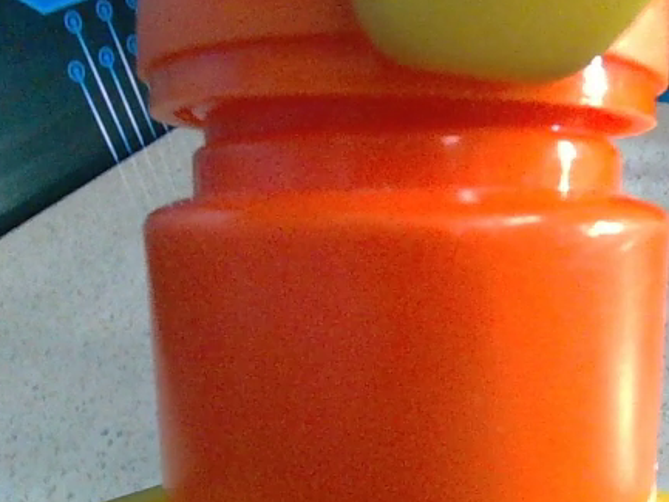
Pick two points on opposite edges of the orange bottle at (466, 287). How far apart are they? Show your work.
Real span ≈ 4.5 cm
Edges: (152, 287), (665, 287)
Span in the image = 665 - 152 = 513 px
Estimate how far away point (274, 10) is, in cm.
4.5
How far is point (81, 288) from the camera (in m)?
0.438
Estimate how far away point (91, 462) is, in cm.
31.3
